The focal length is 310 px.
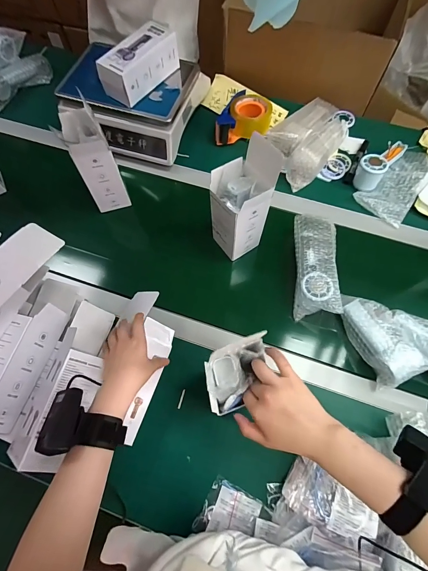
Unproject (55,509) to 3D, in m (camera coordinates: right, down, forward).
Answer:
(-0.161, 0.229, 0.310)

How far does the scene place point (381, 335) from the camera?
526 mm

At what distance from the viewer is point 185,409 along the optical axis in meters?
0.543

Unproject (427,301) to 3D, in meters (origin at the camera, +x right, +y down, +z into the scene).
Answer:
(0.546, 0.040, 0.786)

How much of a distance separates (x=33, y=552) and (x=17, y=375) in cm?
23.5

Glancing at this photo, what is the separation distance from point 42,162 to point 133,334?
61.7cm

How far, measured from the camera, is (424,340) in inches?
20.54

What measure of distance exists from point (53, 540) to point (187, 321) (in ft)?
1.123

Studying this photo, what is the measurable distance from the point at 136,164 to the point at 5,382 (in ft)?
1.653

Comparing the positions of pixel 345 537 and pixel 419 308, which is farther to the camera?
pixel 419 308

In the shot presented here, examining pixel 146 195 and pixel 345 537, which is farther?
pixel 146 195

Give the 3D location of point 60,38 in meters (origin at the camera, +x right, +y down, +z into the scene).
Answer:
(-0.679, -1.095, 1.364)

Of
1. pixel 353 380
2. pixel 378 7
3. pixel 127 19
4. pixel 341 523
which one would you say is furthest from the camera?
pixel 378 7

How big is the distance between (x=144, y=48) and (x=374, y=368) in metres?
0.754

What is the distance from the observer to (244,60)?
78.3 cm

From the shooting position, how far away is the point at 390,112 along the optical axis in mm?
1197

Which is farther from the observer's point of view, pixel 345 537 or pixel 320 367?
pixel 320 367

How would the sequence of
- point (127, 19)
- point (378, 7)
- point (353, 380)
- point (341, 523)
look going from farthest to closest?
point (378, 7)
point (127, 19)
point (353, 380)
point (341, 523)

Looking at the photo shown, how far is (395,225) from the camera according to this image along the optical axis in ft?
2.181

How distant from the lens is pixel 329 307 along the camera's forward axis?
0.541 m

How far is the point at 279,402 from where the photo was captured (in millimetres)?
346

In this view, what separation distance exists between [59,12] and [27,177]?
3.278 feet

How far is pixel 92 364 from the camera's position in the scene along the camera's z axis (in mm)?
462
